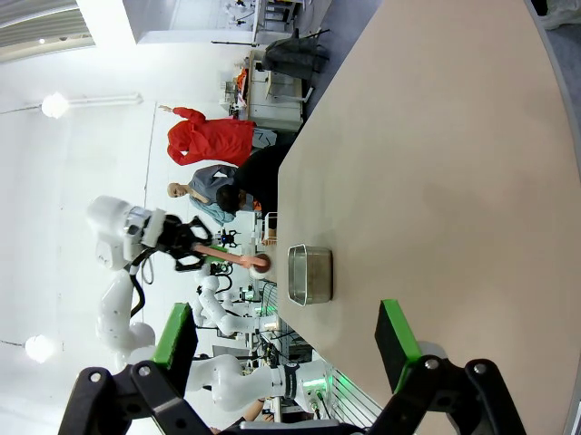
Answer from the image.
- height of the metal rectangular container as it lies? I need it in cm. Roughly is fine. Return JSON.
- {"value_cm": 6}
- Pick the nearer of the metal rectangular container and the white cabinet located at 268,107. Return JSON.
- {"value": "metal rectangular container"}
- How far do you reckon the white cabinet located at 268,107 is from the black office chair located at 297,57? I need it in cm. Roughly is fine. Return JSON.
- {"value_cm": 105}
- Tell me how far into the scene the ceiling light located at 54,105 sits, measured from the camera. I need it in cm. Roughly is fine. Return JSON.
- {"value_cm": 379}
